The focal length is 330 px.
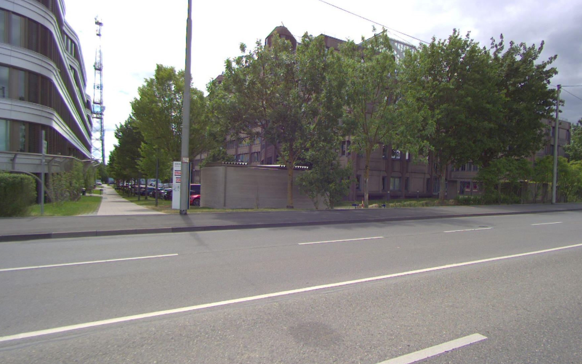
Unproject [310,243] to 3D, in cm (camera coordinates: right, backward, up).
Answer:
(48, -819, -147)

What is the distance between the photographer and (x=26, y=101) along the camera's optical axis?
23207mm

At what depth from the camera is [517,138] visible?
28867mm

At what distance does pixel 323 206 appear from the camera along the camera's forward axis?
17.7 meters

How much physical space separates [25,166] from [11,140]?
185cm

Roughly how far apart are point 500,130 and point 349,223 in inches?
992

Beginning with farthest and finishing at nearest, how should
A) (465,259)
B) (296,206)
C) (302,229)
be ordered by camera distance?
(296,206), (302,229), (465,259)

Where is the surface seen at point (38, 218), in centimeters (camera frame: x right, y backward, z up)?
(-779, -1001, -109)

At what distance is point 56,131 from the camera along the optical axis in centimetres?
3007

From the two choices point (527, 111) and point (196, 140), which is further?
point (527, 111)

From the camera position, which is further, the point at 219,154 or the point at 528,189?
the point at 219,154

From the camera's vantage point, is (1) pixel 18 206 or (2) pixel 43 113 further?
(2) pixel 43 113

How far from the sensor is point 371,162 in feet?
121

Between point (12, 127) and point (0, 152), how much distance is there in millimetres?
1925

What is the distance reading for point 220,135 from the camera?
52.8ft

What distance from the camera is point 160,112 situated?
661 inches

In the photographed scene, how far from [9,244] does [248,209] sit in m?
8.33

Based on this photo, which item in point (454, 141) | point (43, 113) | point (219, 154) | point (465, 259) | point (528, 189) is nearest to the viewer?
point (465, 259)

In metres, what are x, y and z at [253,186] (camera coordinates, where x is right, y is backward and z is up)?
(-2.12, -18.40, -0.24)

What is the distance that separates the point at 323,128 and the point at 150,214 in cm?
865

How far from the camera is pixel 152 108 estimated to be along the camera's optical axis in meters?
16.6

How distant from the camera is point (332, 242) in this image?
8.33 meters

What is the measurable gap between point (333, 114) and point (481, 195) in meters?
17.9
